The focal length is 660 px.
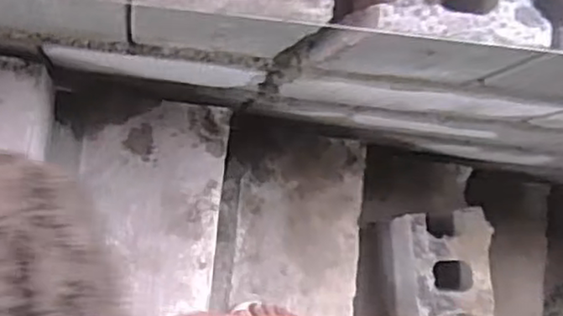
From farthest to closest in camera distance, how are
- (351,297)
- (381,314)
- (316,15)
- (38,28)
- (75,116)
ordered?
(381,314)
(351,297)
(75,116)
(38,28)
(316,15)

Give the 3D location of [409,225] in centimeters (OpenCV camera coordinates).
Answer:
(25.1, 13.9, 144.1)

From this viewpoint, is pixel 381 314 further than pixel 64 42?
Yes

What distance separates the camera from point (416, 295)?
4.745 ft

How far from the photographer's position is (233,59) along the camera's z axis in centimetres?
91.2

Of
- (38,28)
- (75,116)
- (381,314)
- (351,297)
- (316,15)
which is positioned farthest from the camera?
(381,314)

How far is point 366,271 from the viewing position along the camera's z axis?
1608mm

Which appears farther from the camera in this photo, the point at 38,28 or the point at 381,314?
the point at 381,314

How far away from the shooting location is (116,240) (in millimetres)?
1104

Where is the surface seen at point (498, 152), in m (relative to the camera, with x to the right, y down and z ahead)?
(0.460, -0.013, 1.564)

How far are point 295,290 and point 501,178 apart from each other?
89.8 centimetres

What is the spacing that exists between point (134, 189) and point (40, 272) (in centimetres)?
78.7

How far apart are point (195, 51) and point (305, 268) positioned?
648mm

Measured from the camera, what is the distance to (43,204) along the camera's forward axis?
1.205 ft

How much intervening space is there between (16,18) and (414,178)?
1103mm

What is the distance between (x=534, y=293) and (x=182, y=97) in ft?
4.21

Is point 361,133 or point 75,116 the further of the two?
point 361,133

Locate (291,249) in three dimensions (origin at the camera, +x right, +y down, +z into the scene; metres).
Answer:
(0.013, 0.187, 1.390)

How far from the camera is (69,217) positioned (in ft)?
1.22

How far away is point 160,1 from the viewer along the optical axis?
0.69m

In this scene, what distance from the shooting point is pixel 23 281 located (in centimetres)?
34.4

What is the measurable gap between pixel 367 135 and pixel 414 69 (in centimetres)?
53.5

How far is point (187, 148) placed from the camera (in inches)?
45.40
